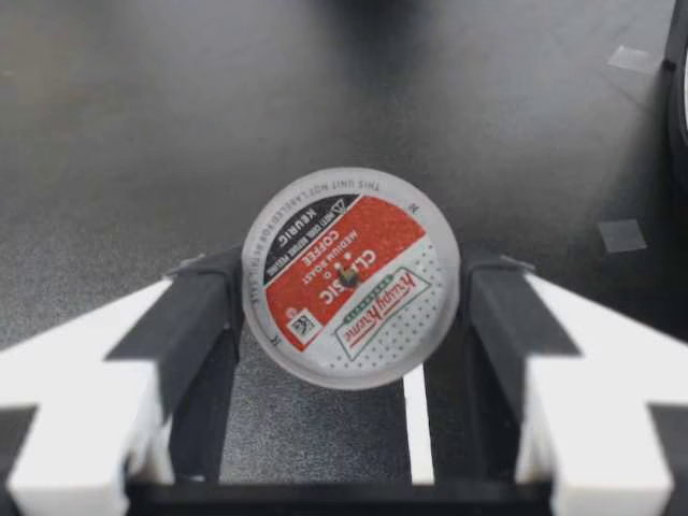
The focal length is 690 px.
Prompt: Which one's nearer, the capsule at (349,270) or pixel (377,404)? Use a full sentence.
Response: The capsule at (349,270) and pixel (377,404) differ in depth, and the closer of them is the capsule at (349,270).

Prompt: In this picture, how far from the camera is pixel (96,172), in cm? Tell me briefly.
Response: Pixel (96,172) sits 40.8 centimeters from the camera.

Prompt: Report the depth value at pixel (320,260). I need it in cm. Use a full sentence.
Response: From the viewpoint of this photo, pixel (320,260) is 12.0 centimeters away.

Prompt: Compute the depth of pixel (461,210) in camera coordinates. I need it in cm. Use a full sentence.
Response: In this image, the depth of pixel (461,210) is roughly 36.0 centimeters.

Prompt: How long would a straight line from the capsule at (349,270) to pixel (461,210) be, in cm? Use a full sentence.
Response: distance from the capsule at (349,270) to pixel (461,210) is roughly 25.1 centimeters

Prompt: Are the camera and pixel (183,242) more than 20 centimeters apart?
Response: Yes

